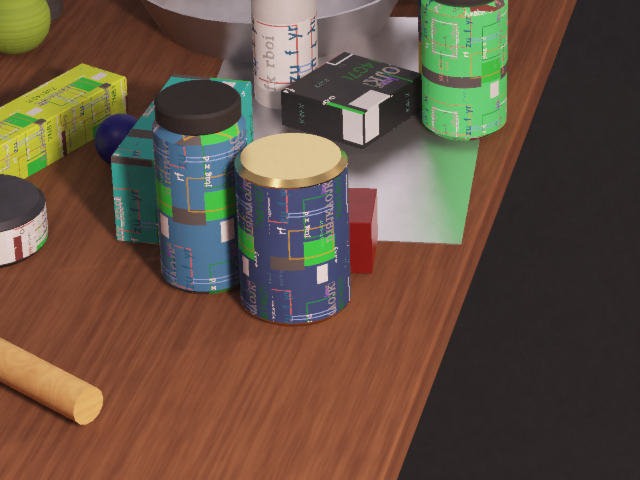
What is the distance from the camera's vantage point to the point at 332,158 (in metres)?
1.668

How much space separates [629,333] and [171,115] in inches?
64.90

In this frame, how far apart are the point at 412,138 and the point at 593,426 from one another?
1189mm

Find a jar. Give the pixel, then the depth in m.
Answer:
[198,184], 1.690 m

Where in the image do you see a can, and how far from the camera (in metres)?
[293, 229], 1.658 metres

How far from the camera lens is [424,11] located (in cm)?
189.0

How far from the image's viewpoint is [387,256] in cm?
177.7

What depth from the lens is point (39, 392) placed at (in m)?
1.606

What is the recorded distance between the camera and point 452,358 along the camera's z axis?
10.485 ft

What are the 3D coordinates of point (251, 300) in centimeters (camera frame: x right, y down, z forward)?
(-4.5, 4.0, 169.9)

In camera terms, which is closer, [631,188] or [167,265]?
[167,265]

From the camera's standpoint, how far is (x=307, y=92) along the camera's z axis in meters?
1.935

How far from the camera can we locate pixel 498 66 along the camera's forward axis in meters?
1.901

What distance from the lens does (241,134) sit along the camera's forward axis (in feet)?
5.554

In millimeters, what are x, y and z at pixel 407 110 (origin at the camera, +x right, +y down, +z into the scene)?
(67, -98, 1953)

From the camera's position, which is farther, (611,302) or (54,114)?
(611,302)

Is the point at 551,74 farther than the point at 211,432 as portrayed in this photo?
Yes

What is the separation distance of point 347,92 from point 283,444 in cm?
43.1

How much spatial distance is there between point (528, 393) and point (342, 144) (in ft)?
4.087
